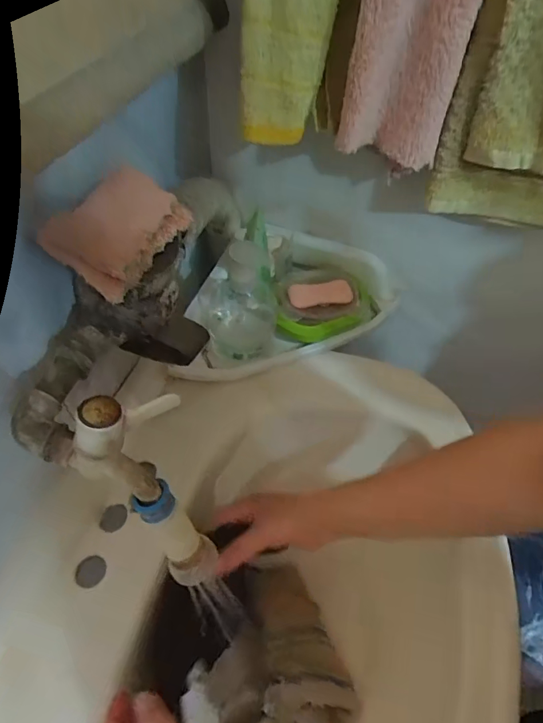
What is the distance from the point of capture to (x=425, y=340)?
2.214 ft

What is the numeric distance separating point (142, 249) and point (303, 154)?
0.946ft

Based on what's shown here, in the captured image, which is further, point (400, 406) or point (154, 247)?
point (400, 406)

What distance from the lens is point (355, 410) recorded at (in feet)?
1.841

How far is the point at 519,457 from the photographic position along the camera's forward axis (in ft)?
1.140

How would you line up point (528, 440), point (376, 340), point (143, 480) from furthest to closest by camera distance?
point (376, 340) → point (528, 440) → point (143, 480)

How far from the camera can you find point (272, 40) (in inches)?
14.46

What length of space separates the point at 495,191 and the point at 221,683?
0.584 metres

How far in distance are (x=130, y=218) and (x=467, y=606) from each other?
1.540ft

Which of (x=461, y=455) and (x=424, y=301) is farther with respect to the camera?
(x=424, y=301)

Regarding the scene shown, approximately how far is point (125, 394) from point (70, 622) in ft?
0.765

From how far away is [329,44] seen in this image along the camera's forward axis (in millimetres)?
374

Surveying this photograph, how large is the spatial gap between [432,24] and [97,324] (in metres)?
0.354

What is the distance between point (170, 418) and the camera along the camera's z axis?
1.749ft

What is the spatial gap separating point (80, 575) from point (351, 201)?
20.08 inches

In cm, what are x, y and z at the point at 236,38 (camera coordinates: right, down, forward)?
(-3.0, -27.6, 38.1)

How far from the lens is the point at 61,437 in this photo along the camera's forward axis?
1.017 ft

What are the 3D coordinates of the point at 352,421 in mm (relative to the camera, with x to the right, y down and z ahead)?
(103, 76, 567)

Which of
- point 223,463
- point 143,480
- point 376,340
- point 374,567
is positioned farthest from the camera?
point 376,340

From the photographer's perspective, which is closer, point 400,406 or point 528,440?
point 528,440

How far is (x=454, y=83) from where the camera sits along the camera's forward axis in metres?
0.379

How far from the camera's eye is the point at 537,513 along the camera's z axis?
34.7 cm

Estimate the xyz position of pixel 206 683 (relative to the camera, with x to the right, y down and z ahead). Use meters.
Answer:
(-0.069, 0.345, 0.476)
